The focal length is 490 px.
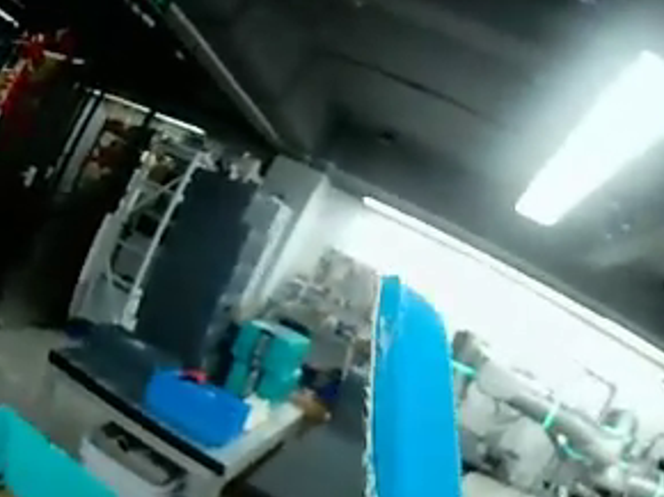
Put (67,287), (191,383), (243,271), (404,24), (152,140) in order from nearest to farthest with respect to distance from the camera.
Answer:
(191,383) → (243,271) → (404,24) → (67,287) → (152,140)

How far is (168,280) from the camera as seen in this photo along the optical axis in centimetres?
187.6

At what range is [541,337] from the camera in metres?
5.81

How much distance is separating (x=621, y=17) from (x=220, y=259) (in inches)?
94.39

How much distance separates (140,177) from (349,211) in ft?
10.53

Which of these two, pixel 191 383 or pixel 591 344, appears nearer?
pixel 191 383

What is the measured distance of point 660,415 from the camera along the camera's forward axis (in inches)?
202.83

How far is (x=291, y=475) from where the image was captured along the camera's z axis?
1.36 m

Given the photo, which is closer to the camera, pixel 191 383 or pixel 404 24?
pixel 191 383

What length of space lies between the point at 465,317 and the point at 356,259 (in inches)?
66.35

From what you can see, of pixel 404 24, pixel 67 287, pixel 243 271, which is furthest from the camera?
pixel 67 287

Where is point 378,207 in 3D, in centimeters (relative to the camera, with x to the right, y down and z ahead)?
(63.6, -57.6, 671.7)

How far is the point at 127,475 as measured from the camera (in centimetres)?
154.6

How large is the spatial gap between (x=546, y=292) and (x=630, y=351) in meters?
1.45

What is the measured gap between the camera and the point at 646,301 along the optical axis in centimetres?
524.7

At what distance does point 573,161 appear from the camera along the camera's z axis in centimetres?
237.0

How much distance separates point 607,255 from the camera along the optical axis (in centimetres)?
474.5

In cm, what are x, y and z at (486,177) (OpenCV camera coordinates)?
(187.9, -93.5, 581.4)

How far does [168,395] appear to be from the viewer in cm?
145.4

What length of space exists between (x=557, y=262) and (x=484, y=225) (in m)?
1.05

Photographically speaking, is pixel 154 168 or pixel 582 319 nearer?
pixel 154 168

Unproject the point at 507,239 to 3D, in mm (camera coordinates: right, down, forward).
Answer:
(2207, -160, 5898)

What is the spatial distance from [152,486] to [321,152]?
5662 mm
